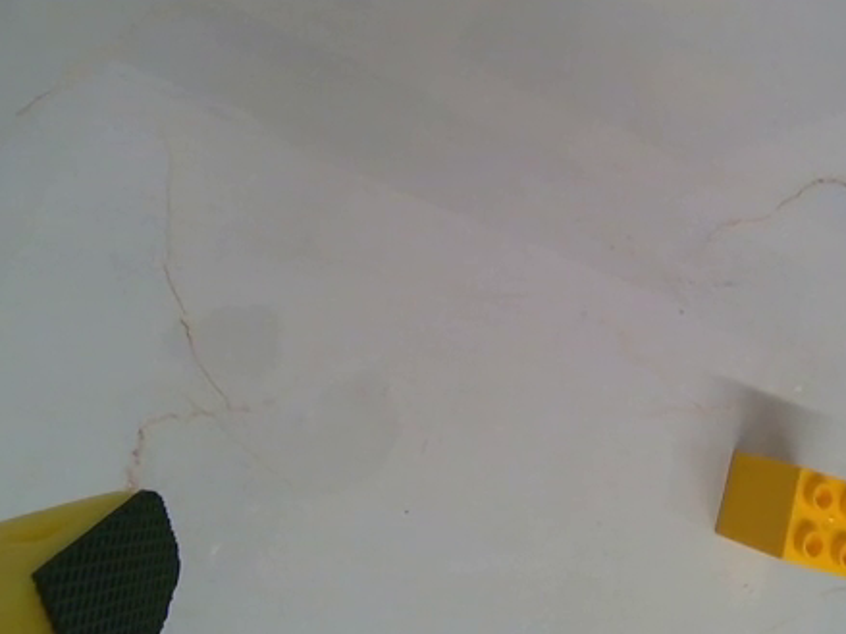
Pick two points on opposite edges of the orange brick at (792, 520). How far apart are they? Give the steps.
Real span ≈ 3.1 cm
Endpoints: (782, 557), (808, 468)
Span in pixels = √((808 − 782)² + (557 − 468)²) = 93 px
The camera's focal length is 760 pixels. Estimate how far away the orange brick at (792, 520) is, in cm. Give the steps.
Distance = focal length × real span ÷ span in pixels = 760 × 3.1 ÷ 93 = 25.3 cm
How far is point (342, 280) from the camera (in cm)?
24.7
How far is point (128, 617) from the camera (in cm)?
8.4
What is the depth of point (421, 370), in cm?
25.3
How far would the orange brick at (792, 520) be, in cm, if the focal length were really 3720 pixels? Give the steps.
Distance = focal length × real span ÷ span in pixels = 3720 × 3.1 ÷ 93 = 124.0 cm
